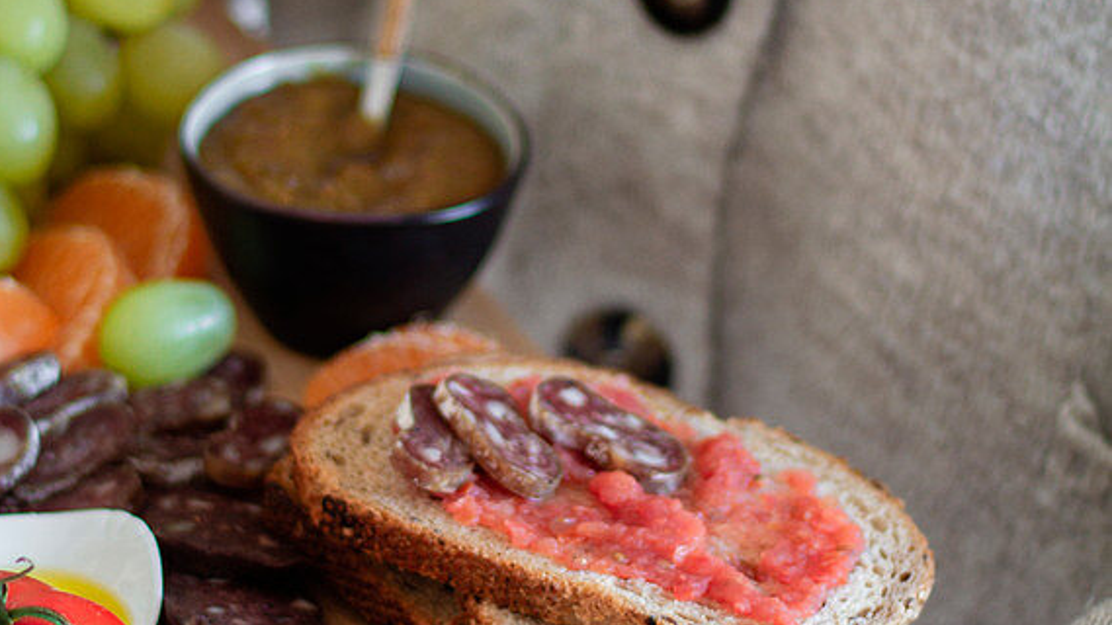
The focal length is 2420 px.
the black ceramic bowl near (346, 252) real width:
3 inches
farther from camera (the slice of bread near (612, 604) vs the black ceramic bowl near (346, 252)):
the black ceramic bowl
